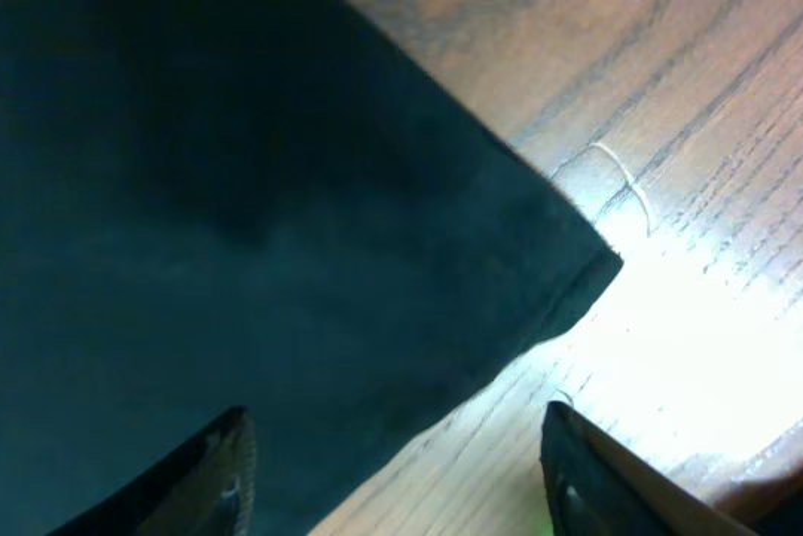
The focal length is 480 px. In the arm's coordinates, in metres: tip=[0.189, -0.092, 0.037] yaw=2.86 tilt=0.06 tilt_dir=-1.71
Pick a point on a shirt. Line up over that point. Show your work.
Shirt: pixel (576, 276)
Going straight down, the gripper lands at: (396, 321)
Error right in the picture ≈ 0.050 m
Error up in the picture ≈ 0.015 m
Picture right, in the arm's axes = (cos(yaw), sin(yaw)) = (cos(2.86), sin(2.86)) = (-0.961, 0.278)
Picture up, in the arm's axes = (-sin(yaw), cos(yaw)) = (-0.278, -0.961)
Move = error right · picture right + error up · picture up = 0.050 · (-0.961, 0.278) + 0.015 · (-0.278, -0.961) = (-0.052, -0.001) m
New position = tip + move = (0.189, -0.092) + (-0.052, -0.001) = (0.137, -0.093) m
Length of the move = √((-0.052)² + (-0.001)²) = 0.052 m
Lined up before the move (within 0.02 m)? 0.052 ≥ 0.02, so no
